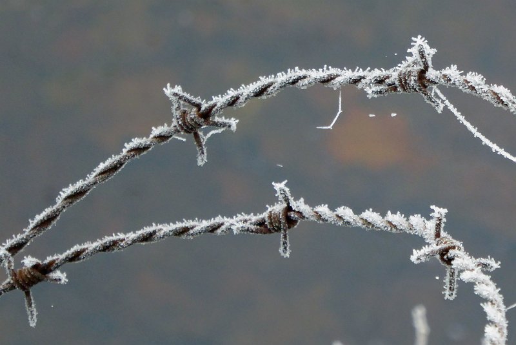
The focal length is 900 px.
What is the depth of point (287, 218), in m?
0.357
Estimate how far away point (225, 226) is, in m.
0.358
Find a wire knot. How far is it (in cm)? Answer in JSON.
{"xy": [195, 119], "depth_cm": 35.9}
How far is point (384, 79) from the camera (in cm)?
34.8
